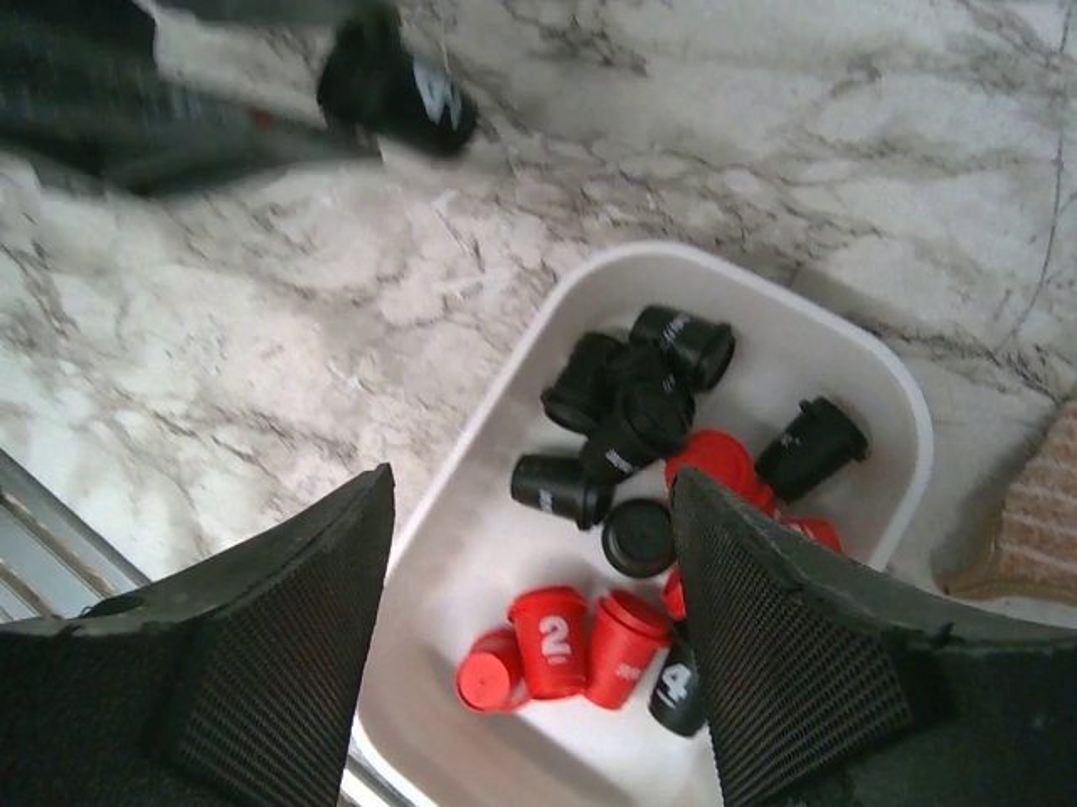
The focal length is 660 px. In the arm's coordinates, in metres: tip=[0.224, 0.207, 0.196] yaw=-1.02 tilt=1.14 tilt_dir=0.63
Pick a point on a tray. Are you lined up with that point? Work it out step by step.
Tray: pixel (473, 547)
Going straight down, the gripper lands at: (588, 534)
Error right in the image ≈ -0.059 m
Error up in the image ≈ -0.004 m
Image right, in the arm's axes = (cos(yaw), sin(yaw)) = (cos(-1.02), sin(-1.02)) = (0.523, -0.852)
Image up, in the arm's axes = (-sin(yaw), cos(yaw)) = (0.852, 0.523)
Move = error right × image right + error up × image up = -0.059 × (0.523, -0.852) + (-0.004) × (0.852, 0.523) = (-0.034, 0.048) m
Target = tip + move = (0.224, 0.207) + (-0.034, 0.048) = (0.190, 0.255) m
Length of the move = √((-0.034)² + 0.048²) = 0.059 m
Lined up (within 0.02 m)? 0.059 ≥ 0.02, so no
